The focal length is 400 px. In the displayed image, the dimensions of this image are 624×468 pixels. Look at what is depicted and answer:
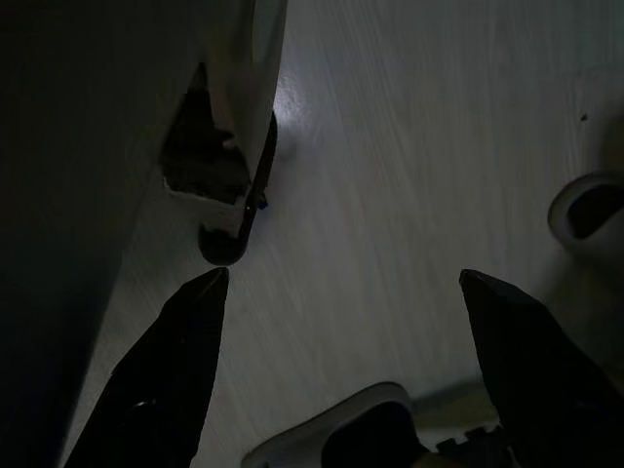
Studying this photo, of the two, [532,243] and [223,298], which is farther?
[532,243]

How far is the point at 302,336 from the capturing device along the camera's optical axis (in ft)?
1.696

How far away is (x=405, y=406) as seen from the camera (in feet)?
1.802

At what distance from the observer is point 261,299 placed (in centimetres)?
49.7

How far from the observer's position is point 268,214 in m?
0.466

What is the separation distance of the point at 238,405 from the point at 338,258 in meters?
0.248

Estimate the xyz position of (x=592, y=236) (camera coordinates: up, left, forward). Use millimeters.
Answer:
(-10, -357, 501)

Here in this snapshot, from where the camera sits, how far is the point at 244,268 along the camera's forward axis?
0.482m

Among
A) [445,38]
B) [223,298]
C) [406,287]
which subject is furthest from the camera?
[406,287]

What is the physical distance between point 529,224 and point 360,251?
0.220 meters

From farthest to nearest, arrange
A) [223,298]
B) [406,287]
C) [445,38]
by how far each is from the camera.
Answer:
1. [406,287]
2. [445,38]
3. [223,298]

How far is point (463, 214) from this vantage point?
0.487 m

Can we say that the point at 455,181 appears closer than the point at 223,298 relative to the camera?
No

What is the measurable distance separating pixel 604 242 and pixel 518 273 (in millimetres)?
109

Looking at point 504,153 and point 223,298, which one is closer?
point 223,298

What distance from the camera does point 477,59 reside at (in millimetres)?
424

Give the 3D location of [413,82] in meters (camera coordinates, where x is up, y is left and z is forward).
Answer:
(0.159, -0.111, 0.428)

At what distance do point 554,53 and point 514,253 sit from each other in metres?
0.238

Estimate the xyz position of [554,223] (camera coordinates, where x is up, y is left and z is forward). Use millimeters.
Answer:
(7, -309, 502)

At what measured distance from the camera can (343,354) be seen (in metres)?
0.530

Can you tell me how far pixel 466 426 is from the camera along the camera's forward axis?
0.590 metres

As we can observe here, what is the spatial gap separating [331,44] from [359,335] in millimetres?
354

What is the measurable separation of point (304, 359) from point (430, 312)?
7.03 inches
